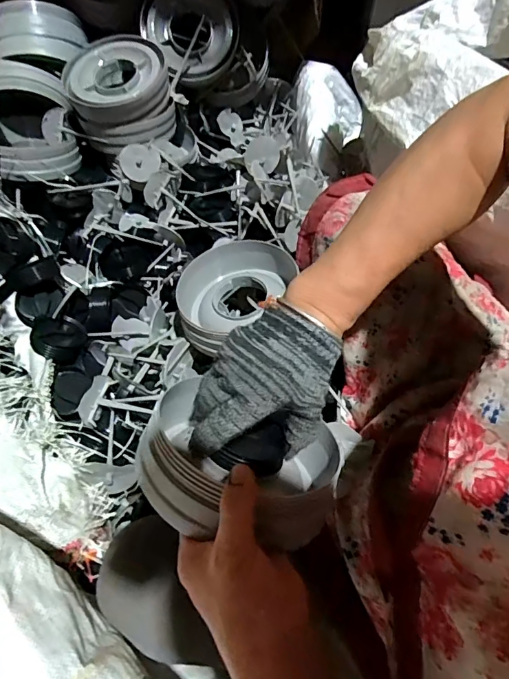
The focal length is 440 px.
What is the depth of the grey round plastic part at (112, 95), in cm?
72.0
